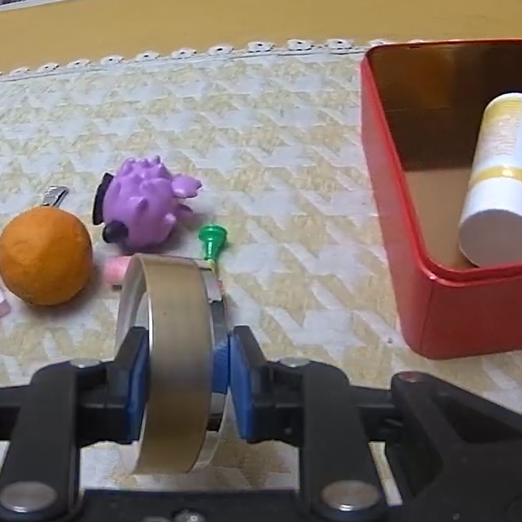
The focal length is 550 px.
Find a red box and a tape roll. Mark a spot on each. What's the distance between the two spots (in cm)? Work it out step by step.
Red box: at (453, 312), depth ≈ 20.9 cm
Tape roll: at (164, 292), depth ≈ 14.1 cm
Difference across the image ≈ 11.9 cm
Depth difference = 20.9 - 14.1 = 6.8 cm
Straight-line distance = √(difference across the image² + depth difference²) = √(11.9² + 6.8²) = 13.7 cm
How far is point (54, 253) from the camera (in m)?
0.278
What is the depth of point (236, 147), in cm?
37.7
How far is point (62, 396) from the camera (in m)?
0.083
